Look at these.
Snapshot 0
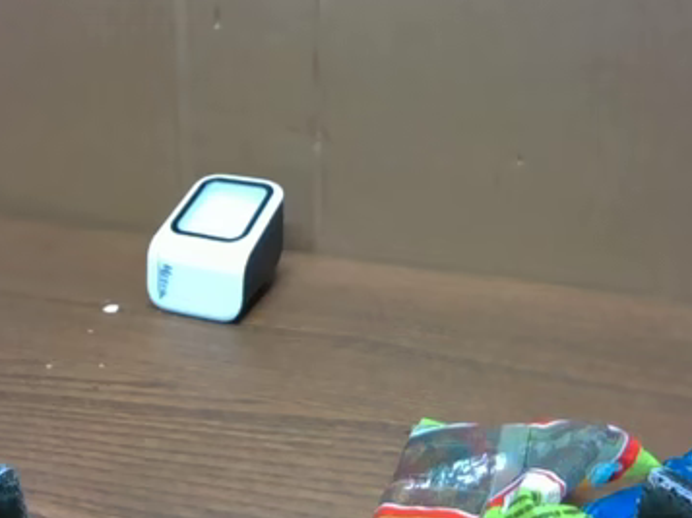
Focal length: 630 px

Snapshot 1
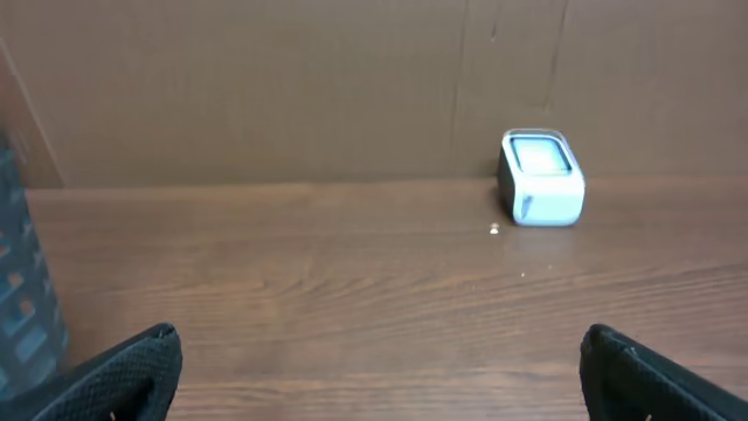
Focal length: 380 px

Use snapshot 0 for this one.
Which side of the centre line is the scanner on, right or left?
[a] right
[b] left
[b] left
